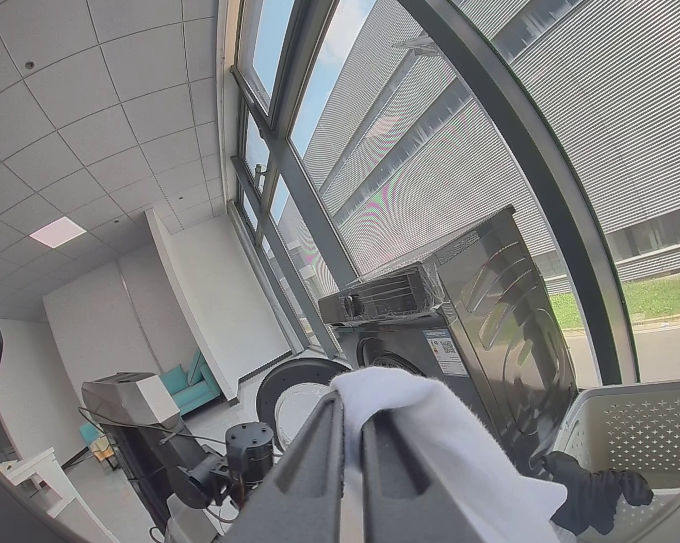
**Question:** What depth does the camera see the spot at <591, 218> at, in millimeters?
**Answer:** ~515 millimeters

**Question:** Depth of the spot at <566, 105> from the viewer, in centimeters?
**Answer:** ~46 centimeters

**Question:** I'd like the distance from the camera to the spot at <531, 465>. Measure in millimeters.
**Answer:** ~492 millimeters

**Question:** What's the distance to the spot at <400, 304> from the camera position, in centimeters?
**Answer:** ~52 centimeters

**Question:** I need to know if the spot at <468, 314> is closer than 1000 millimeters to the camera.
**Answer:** yep

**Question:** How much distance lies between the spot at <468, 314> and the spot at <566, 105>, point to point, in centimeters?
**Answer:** ~58 centimeters

